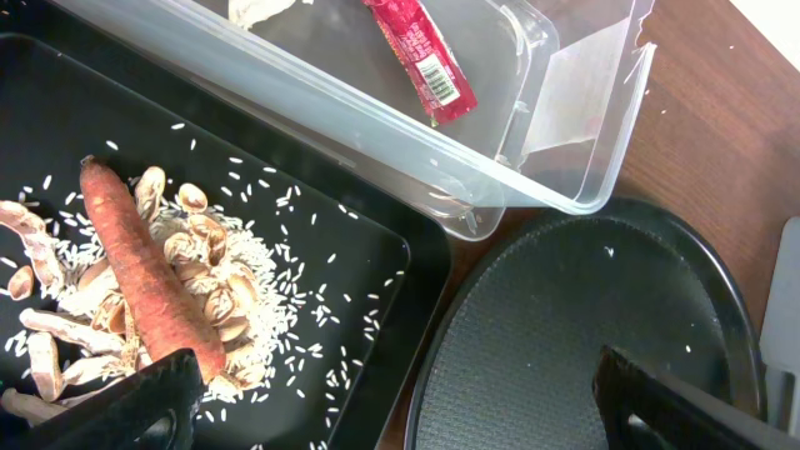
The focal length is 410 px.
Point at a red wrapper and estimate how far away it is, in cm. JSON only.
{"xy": [421, 56], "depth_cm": 26.7}
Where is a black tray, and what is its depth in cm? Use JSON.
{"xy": [375, 250], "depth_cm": 26.5}
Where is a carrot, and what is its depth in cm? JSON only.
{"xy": [144, 270], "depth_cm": 19.4}
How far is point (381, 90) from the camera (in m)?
0.275
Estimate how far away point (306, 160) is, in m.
0.236
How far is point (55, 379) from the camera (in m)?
0.192
